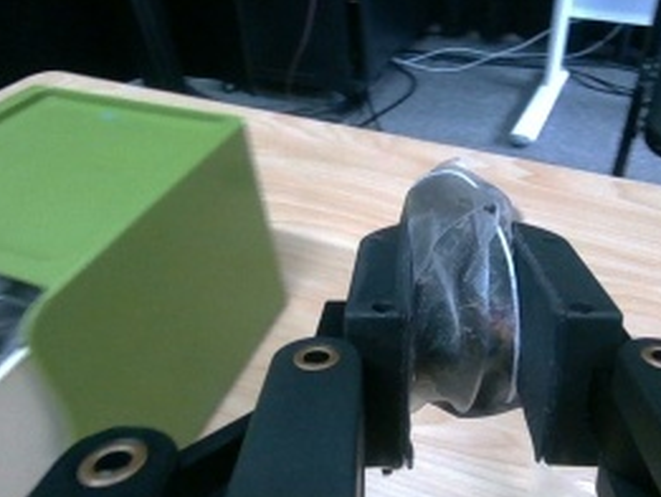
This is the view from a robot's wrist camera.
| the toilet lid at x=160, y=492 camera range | Toilet lid not visible. |
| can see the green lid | Yes. |
